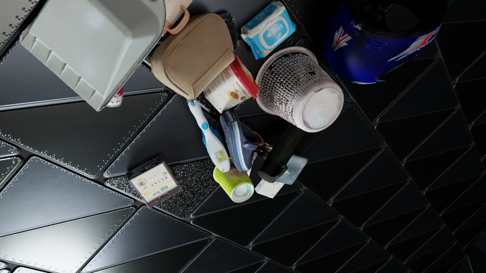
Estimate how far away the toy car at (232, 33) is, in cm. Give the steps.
Edge pixels: (223, 12), (238, 48)
True size across the line of sight ≈ 10.1 cm
Apparent size = √((238 − 223)² + (48 − 12)²) = 39 px
Focal length ≈ 350 px
Distance from the camera = focal length × true size ÷ apparent size = 350 × 10.1 ÷ 39 = 90.6 cm
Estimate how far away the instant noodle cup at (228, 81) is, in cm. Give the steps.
Edge pixels: (213, 106), (249, 72)
True size across the line of sight ≈ 13.5 cm
Apparent size = √((249 − 213)² + (106 − 72)²) = 50 px
Distance from the camera = focal length × true size ÷ apparent size = 350 × 13.5 ÷ 50 = 94.5 cm
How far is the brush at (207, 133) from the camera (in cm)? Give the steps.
Edge pixels: (191, 100), (227, 171)
True size across the line of sight ≈ 22.7 cm
Apparent size = √((227 − 191)² + (171 − 100)²) = 80 px
Distance from the camera = focal length × true size ÷ apparent size = 350 × 22.7 ÷ 80 = 99.3 cm
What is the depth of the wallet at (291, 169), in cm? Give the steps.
Edge pixels: (301, 156), (283, 183)
True size across the line of sight ≈ 11.4 cm
Apparent size = √((301 − 283)² + (183 − 156)²) = 32 px
Distance from the camera = focal length × true size ÷ apparent size = 350 × 11.4 ÷ 32 = 124.7 cm
